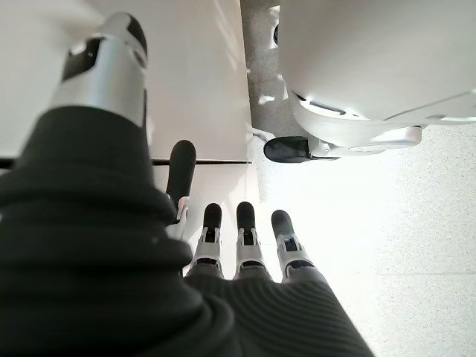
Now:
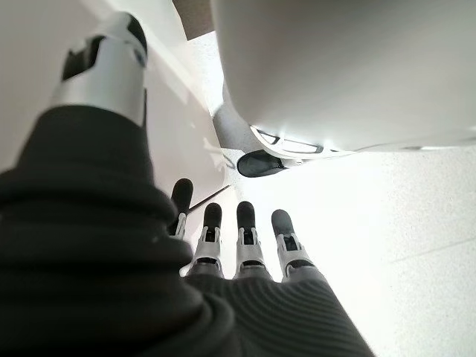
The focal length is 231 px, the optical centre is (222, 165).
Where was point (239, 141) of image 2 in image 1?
[272, 123]
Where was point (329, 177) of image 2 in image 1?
[355, 177]
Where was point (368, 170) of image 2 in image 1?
[398, 179]
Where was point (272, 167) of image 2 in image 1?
[298, 155]
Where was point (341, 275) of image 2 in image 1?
[342, 274]
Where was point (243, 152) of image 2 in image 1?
[273, 135]
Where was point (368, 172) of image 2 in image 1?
[397, 181]
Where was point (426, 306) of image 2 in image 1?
[423, 325]
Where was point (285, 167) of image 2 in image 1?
[311, 157]
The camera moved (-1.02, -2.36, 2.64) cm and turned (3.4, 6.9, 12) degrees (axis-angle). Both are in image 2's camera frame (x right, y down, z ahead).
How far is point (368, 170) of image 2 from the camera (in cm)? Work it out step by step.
Same point in image 1: (398, 179)
Lens distortion: too large to triangulate
Depth ≈ 54.4 cm
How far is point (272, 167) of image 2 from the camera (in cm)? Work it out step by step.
Same point in image 1: (298, 155)
Lens distortion: small
With the camera's turn undone = (298, 155) rotated by (-3.4, -6.9, -12) degrees = (266, 157)
Disparity in y = 157 − 167 = -10 px
Pixels from centre = 157 − 165 = -8 px
Depth = (focal length × move down − pixels from centre × move ahead) / disparity = (231 × (-2.36) − (-8) × 2.64) / (-10) = (-545.16 − (-21.12)) / (-10) = -524.04 / (-10) = 52.4 cm
